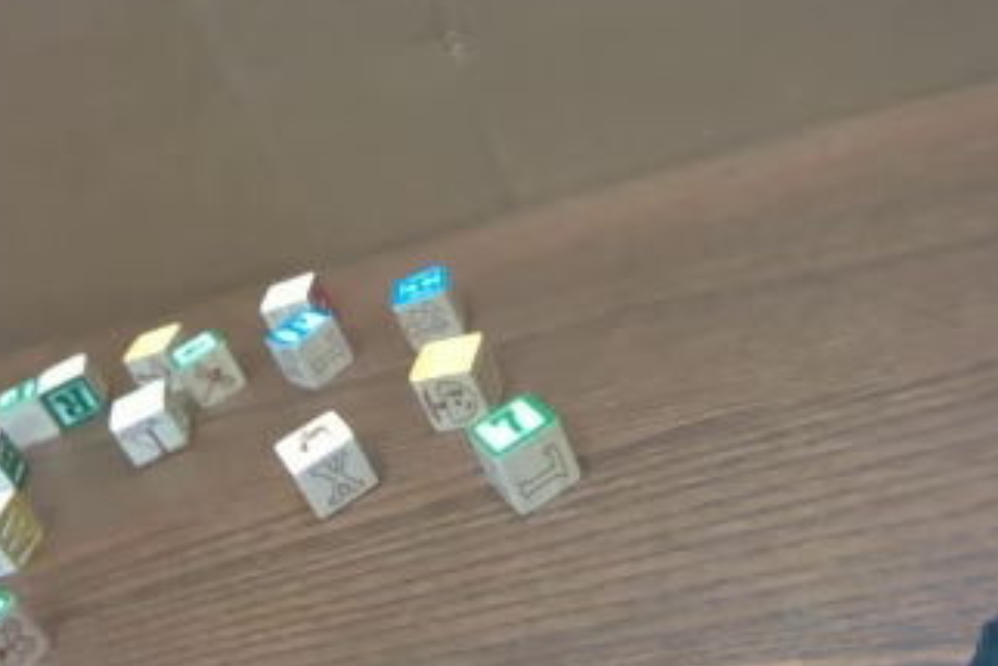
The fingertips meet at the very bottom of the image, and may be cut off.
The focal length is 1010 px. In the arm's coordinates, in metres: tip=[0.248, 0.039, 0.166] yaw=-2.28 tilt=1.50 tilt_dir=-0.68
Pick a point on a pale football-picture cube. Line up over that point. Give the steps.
Pale football-picture cube: at (323, 456)
Going straight down, the gripper lands: below the picture
Offset right in the picture ~ -0.142 m
Offset up in the picture ~ 0.275 m
Picture right, in the arm's axes = (cos(yaw), sin(yaw)) = (cos(-2.28), sin(-2.28)) = (-0.651, -0.759)
Picture up, in the arm's axes = (-sin(yaw), cos(yaw)) = (0.759, -0.651)
Move = offset right * picture right + offset up * picture up = -0.142 * (-0.651, -0.759) + 0.275 * (0.759, -0.651) = (0.301, -0.071) m
Goal = tip + move = (0.248, 0.039) + (0.301, -0.071) = (0.549, -0.032) m
Length of the move = sqrt(0.301**2 + (-0.071)**2) = 0.309 m
Lined up before the move (within 0.02 m)? 0.309 >= 0.02, so no
